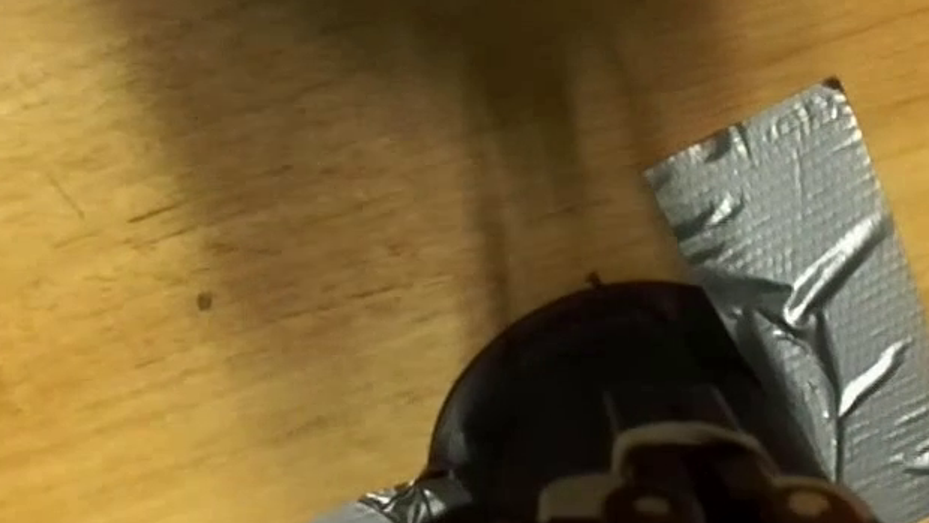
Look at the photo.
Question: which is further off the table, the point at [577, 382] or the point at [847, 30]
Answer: point at [577, 382]

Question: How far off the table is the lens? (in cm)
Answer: 24.1

